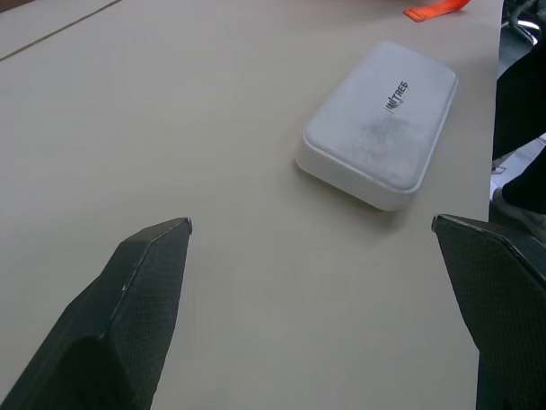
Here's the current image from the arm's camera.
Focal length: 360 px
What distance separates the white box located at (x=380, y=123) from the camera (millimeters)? 229
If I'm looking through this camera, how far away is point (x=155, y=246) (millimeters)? 75
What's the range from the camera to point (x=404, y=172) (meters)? 0.206
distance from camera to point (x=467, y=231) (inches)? 3.3
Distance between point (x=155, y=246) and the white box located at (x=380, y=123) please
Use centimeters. 19.1
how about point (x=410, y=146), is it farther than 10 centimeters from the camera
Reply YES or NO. YES.
